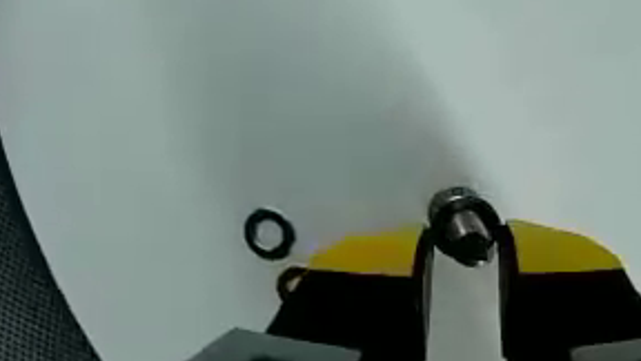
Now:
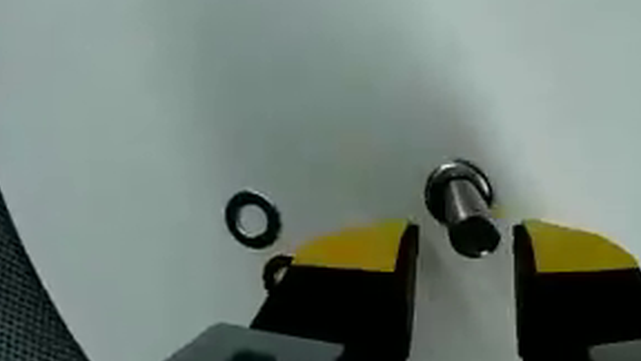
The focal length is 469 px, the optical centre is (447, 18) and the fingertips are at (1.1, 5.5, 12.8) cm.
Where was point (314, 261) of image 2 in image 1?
[332, 265]
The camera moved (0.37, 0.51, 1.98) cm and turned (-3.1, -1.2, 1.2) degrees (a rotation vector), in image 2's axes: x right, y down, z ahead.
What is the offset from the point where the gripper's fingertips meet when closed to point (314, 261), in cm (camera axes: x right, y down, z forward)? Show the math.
Match in image 1: (332, 265)
Lens distortion: too large to triangulate
Depth by eye ≈ 8.4 cm
Right of the camera ≈ -2.7 cm
Down from the camera ≈ 5.0 cm
From the fingertips = (right, down, depth) − fingertips = (-2.7, 5.0, 8.4) − (1.1, 5.5, 12.8) = (-3.8, -0.5, -4.4) cm
Between the fingers? maybe
